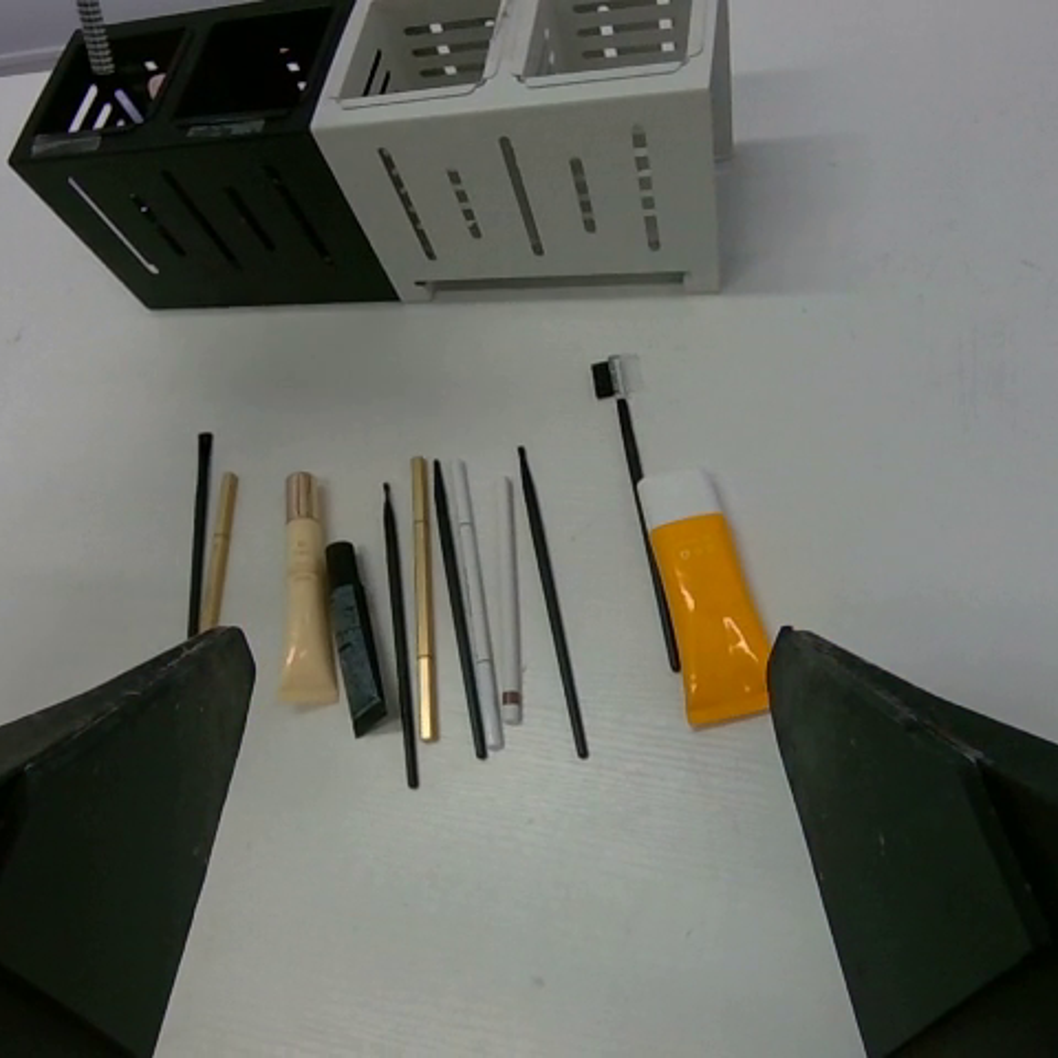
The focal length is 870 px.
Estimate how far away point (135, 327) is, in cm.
57.6
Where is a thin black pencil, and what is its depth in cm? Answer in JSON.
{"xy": [527, 483], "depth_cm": 44.5}
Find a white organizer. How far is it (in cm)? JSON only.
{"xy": [519, 142], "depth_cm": 39.8}
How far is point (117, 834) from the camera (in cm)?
10.1
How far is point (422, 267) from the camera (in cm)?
48.9
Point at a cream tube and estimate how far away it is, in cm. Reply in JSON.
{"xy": [307, 671], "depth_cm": 42.1}
